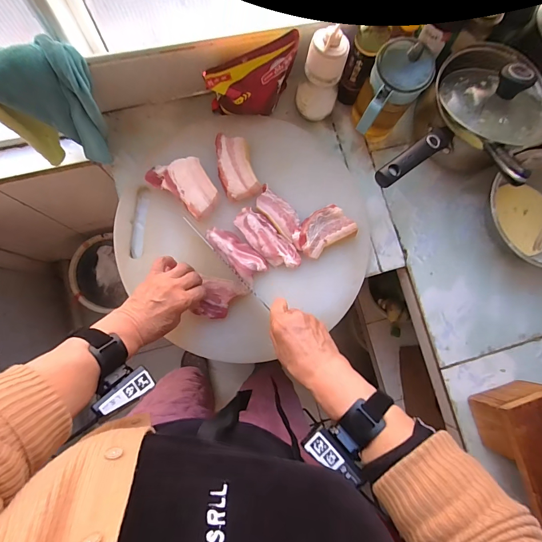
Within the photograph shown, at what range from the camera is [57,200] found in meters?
0.958

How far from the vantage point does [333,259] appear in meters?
0.567

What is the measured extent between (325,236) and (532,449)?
0.434 meters

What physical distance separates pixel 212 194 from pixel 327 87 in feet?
0.831

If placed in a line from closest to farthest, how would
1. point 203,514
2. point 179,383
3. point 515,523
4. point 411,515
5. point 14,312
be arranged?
point 203,514 → point 515,523 → point 411,515 → point 179,383 → point 14,312

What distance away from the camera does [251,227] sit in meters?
0.548

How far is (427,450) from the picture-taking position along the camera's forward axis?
12.11 inches

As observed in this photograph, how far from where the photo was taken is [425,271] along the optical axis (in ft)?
2.000

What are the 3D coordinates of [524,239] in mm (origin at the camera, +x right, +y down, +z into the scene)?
(485, -61, 646)

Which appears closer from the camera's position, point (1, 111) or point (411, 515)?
point (411, 515)

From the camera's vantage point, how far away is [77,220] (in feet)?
3.360

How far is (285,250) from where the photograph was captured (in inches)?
21.67

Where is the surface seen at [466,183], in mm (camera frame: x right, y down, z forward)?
(375, -169, 649)

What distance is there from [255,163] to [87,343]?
1.309 feet

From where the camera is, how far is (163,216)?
55.0cm

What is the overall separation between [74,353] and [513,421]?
589 mm

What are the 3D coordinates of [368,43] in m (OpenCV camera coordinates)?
(0.147, -0.343, 0.510)

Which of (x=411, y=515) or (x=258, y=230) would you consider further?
(x=258, y=230)

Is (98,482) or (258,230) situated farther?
(258,230)

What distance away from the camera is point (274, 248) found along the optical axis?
0.547m

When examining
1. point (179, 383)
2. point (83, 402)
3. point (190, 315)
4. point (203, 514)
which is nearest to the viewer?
point (203, 514)

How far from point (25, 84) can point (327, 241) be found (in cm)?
47.3

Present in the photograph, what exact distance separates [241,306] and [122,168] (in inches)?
12.10
